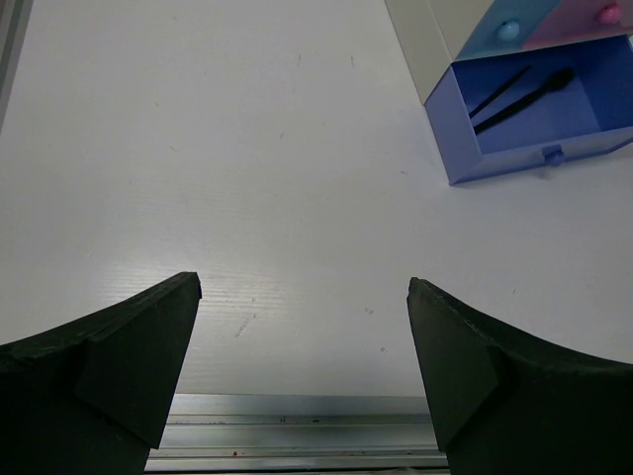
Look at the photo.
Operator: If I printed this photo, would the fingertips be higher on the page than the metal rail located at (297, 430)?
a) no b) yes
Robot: b)
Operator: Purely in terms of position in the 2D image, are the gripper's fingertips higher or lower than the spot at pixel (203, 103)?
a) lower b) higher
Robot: a)
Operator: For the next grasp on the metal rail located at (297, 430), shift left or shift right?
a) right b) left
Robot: b)
